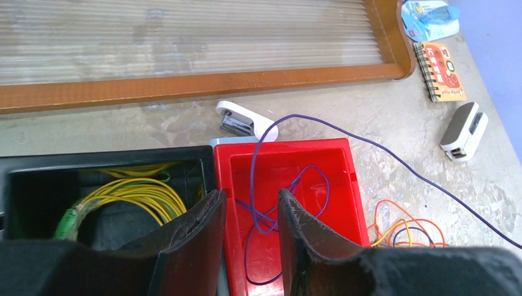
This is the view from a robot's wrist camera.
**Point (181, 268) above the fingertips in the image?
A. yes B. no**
B

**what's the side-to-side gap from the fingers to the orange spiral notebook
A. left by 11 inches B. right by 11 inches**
B

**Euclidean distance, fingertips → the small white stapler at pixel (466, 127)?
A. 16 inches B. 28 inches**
A

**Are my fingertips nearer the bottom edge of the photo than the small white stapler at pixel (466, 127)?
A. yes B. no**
A

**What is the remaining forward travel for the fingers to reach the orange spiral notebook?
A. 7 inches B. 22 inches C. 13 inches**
C

